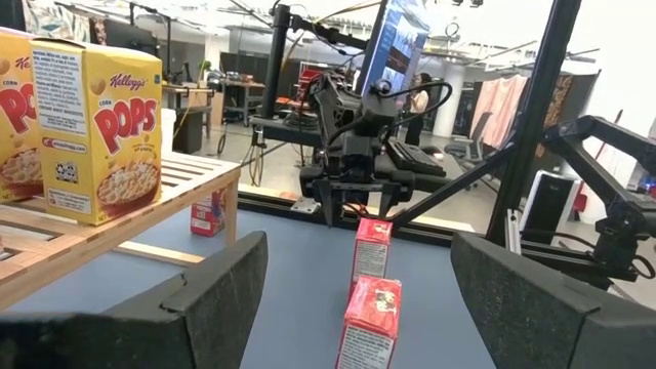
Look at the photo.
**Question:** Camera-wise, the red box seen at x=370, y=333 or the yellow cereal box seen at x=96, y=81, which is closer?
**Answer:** The yellow cereal box, it seems.

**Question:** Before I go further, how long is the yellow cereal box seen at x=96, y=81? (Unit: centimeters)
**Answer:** I'd put the yellow cereal box seen at x=96, y=81 at 12.3 centimeters.

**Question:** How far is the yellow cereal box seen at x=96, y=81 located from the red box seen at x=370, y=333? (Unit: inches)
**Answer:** 10.3 inches or so.

